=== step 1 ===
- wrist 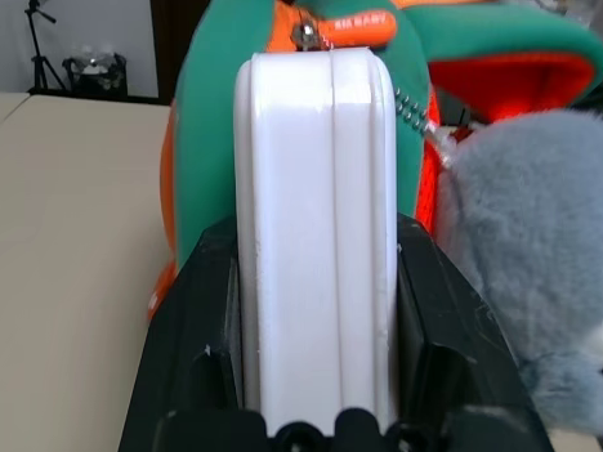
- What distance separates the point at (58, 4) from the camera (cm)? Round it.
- Around 209 cm.
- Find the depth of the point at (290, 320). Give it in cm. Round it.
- Around 9 cm.
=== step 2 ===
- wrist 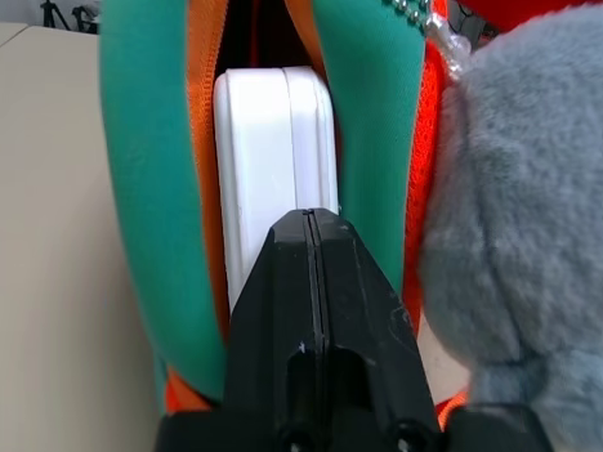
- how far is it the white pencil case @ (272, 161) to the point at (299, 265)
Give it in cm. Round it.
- Around 3 cm.
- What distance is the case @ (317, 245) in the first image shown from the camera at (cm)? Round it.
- Around 9 cm.
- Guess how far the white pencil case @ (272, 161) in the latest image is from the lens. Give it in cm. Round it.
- Around 12 cm.
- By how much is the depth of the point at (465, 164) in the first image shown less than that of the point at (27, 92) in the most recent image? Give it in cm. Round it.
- 32 cm.
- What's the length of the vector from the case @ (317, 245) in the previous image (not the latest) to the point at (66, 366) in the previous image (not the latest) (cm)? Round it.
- Around 29 cm.
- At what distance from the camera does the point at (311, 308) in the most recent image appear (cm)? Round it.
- Around 9 cm.
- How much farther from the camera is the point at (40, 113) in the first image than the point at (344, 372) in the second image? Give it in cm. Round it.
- 52 cm.
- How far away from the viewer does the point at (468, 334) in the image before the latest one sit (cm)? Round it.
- Around 8 cm.
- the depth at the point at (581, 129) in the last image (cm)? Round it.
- Around 10 cm.
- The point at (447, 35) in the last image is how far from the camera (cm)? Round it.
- Around 12 cm.
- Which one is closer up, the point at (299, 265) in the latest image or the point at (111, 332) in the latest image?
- The point at (299, 265) in the latest image.
